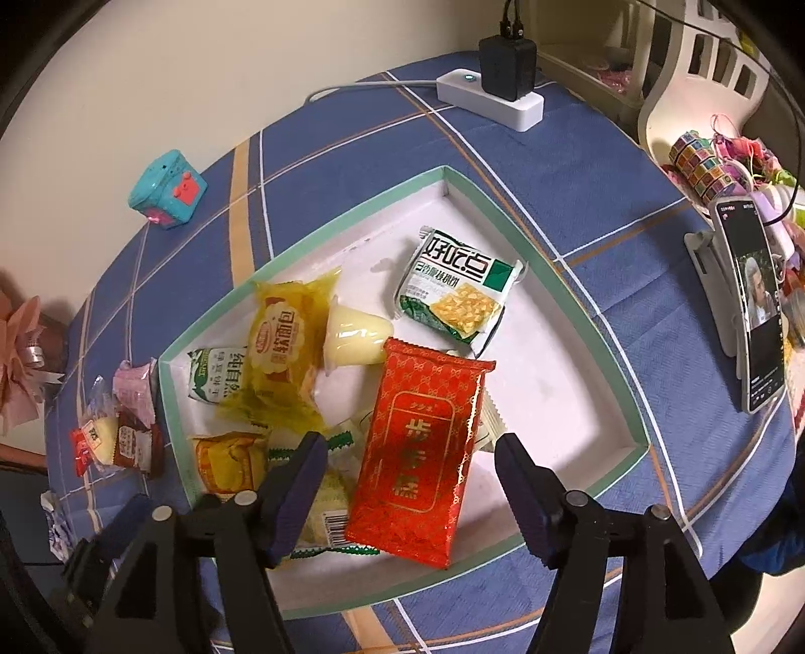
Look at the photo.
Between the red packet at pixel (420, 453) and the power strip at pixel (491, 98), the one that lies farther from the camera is the power strip.
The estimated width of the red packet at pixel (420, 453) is 0.054 m.
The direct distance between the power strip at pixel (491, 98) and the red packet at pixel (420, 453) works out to 0.313 m.
